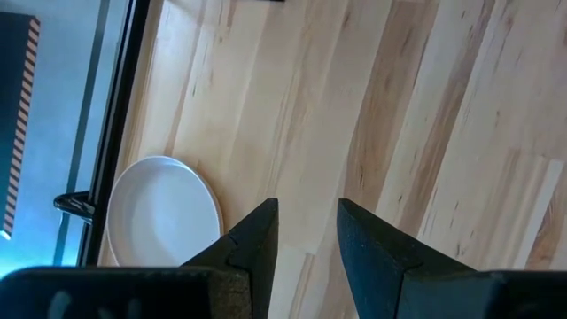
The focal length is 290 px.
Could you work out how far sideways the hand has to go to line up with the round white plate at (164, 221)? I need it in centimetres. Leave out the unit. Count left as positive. 17.5
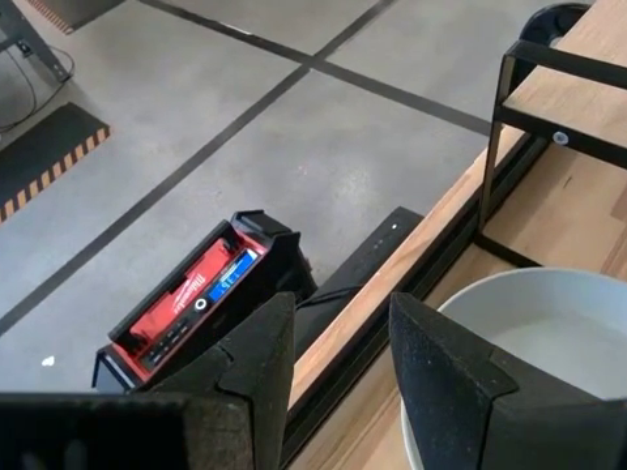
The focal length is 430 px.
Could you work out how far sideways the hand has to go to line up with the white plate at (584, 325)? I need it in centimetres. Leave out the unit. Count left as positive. -17.8
